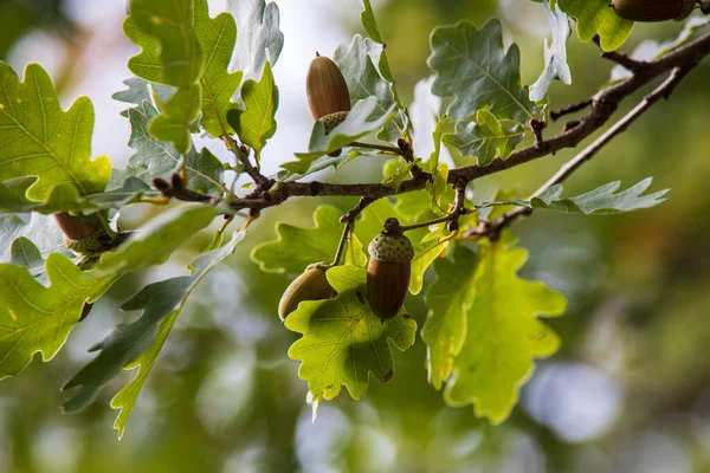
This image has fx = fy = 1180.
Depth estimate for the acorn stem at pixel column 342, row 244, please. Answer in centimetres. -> 36
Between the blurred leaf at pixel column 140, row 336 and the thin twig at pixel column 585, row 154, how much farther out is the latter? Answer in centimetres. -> 11
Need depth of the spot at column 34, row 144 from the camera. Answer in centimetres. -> 33
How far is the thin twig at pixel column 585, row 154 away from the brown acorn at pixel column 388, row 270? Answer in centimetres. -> 11
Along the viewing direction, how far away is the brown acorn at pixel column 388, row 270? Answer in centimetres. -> 34
